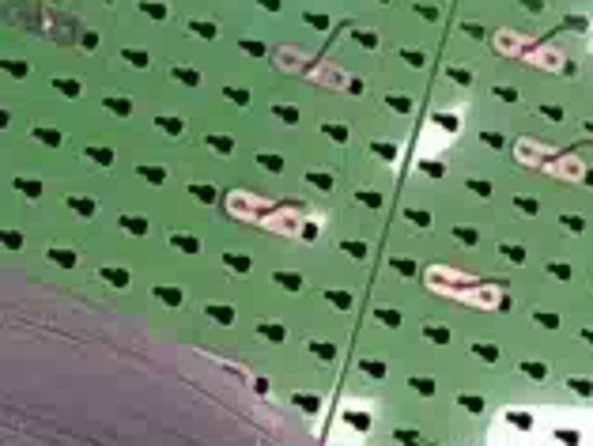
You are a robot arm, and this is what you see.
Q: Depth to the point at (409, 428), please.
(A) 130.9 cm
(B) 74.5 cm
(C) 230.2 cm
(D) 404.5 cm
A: B
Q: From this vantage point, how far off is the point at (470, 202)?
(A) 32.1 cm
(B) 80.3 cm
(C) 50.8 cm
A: B
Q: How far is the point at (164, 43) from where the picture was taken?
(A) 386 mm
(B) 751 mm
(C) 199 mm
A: B
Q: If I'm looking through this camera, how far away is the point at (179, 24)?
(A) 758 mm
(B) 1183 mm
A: A
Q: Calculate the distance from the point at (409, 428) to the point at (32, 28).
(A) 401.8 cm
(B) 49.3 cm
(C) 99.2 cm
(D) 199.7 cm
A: B
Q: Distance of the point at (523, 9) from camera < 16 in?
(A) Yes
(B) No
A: B
